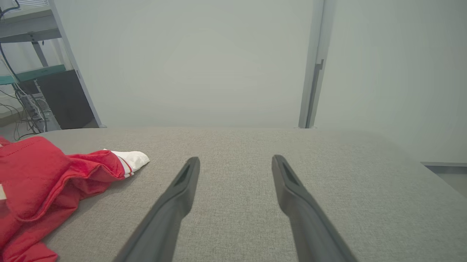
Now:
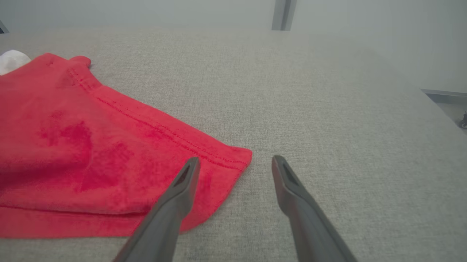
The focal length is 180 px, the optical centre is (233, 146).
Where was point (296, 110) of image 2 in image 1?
[338, 199]
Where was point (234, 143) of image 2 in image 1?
hidden
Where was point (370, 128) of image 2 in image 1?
[397, 213]
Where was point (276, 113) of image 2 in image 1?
[324, 201]
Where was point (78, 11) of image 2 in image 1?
[154, 110]
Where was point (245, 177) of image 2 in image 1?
hidden
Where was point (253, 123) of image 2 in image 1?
hidden
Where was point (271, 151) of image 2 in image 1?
hidden
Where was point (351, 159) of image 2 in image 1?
[386, 238]
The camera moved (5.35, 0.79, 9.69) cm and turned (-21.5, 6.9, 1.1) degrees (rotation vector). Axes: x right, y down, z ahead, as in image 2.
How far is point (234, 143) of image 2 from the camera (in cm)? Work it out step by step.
Same point in image 1: hidden, so can't triangulate
Depth ≈ 15.0 cm
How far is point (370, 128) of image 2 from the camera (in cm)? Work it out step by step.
Same point in image 1: (397, 213)
Lens distortion: too large to triangulate
Depth ≈ 17.2 cm
